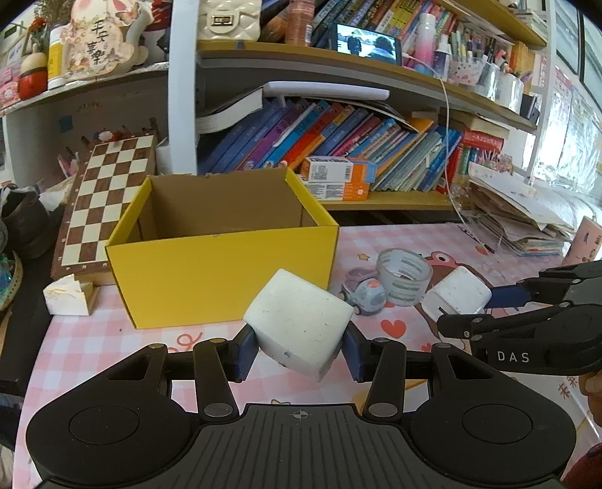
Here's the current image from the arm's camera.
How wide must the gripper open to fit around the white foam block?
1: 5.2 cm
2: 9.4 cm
1: 5.2 cm
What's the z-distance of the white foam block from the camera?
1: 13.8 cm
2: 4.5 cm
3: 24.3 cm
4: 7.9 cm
1: 13.8 cm
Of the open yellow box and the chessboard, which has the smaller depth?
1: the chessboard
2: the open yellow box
2: the open yellow box
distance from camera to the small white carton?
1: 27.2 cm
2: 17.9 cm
1: 27.2 cm
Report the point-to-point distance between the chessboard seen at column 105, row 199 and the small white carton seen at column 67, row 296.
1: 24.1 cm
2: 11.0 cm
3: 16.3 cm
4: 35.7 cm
3: 16.3 cm
